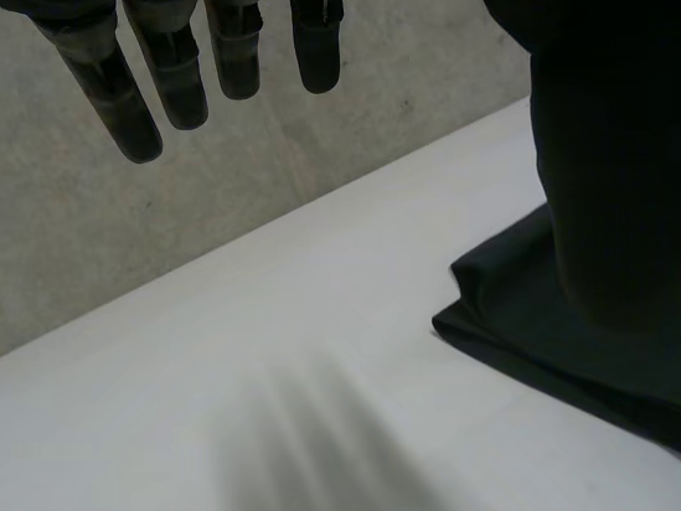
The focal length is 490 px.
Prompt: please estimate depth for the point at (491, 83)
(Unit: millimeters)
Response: 825 millimeters

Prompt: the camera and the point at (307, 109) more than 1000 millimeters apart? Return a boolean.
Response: false

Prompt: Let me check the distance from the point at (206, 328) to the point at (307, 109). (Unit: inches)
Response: 14.9 inches

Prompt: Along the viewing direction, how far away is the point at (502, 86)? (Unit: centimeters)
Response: 83.4 centimeters

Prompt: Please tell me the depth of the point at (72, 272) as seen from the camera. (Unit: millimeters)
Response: 655 millimeters

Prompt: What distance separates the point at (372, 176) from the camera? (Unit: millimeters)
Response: 754 millimeters

